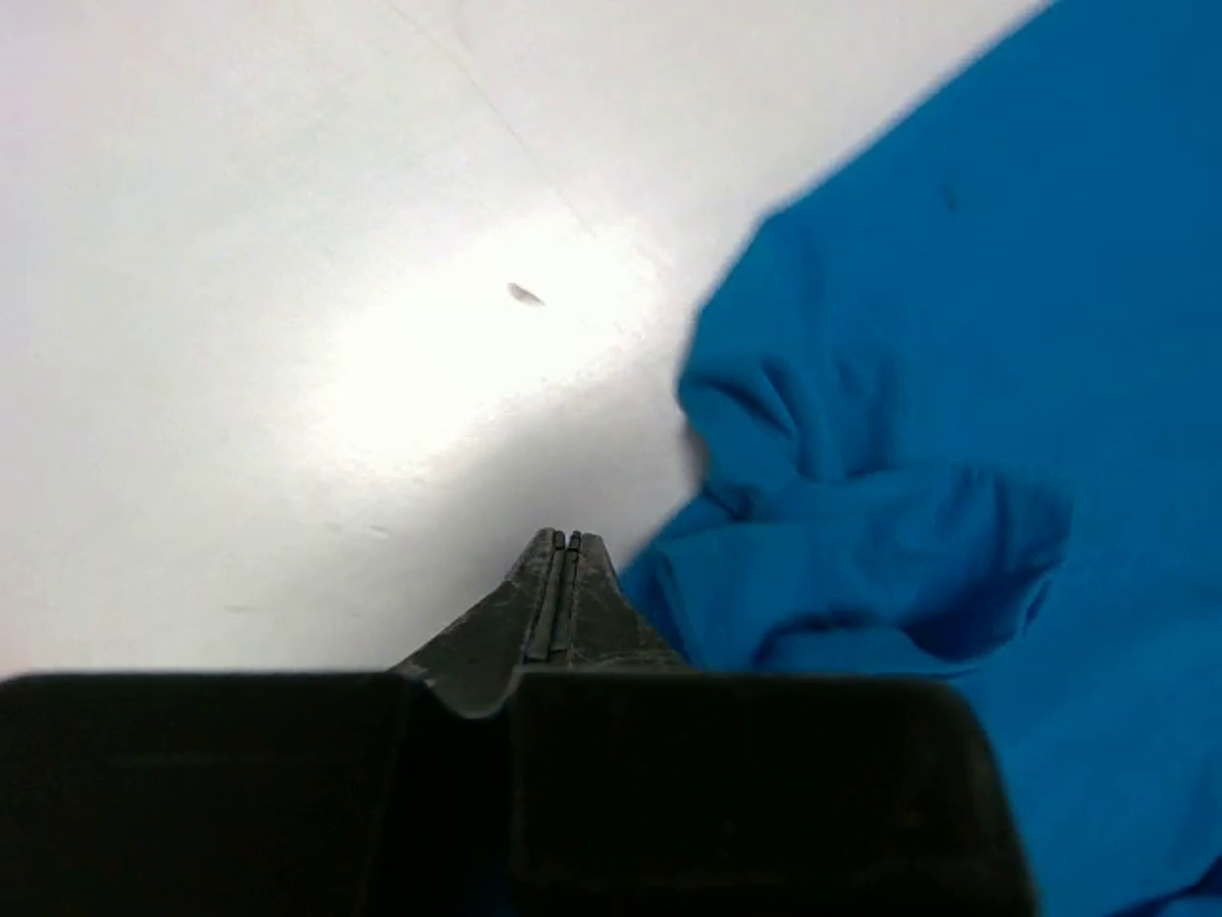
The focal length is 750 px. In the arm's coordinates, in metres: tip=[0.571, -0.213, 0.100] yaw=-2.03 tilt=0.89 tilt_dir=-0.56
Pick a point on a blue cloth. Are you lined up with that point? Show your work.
Blue cloth: at (951, 381)
Spot straight below the gripper: (548, 521)
Gap right in the image ≈ 0.125 m
Gap up in the image ≈ 0.044 m
Image right, in the arm's axes = (cos(yaw), sin(yaw)) = (cos(-2.03), sin(-2.03)) = (-0.443, -0.896)
Image up, in the arm's axes = (-sin(yaw), cos(yaw)) = (0.896, -0.443)
Move = gap right × image right + gap up × image up = 0.125 × (-0.443, -0.896) + 0.044 × (0.896, -0.443) = (-0.016, -0.131) m
Goal = tip + move = (0.571, -0.213) + (-0.016, -0.131) = (0.555, -0.344) m
Length of the move = √((-0.016)² + (-0.131)²) = 0.132 m
Lined up (within 0.02 m)? 0.132 ≥ 0.02, so no
